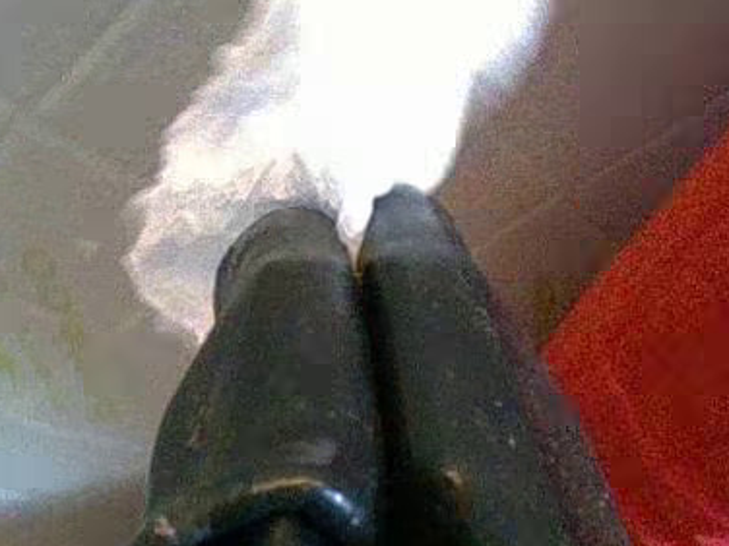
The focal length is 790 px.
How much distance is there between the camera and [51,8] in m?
0.207

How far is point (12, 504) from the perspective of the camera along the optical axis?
0.465 metres

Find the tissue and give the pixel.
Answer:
(351,68)

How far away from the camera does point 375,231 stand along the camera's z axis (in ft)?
0.265

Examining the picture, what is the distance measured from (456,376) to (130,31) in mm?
188

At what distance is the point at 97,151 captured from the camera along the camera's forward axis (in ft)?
0.816

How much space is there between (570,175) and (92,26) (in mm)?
172

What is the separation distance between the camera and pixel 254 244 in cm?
7.4

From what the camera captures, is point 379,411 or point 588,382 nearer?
point 379,411

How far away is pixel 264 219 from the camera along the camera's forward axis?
0.264 feet

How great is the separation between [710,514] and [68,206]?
0.233 metres

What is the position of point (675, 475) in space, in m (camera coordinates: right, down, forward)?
(0.097, 0.063, 0.246)

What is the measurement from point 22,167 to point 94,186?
0.076 ft

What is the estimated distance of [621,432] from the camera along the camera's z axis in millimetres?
256

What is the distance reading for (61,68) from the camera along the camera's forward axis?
222 mm

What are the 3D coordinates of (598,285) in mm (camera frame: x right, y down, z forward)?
(78, 4, 265)
